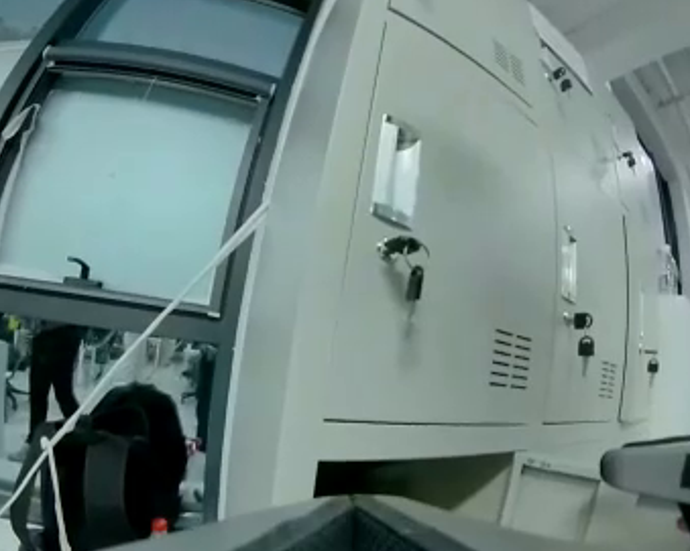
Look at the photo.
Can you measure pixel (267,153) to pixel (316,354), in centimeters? 92.9 centimeters.
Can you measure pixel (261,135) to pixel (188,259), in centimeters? 47.1 centimeters.
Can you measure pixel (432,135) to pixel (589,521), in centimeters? 43.9 centimeters.
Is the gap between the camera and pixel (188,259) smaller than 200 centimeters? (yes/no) Yes.
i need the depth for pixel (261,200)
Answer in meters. 0.941 meters.
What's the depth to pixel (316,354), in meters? 0.213 meters.
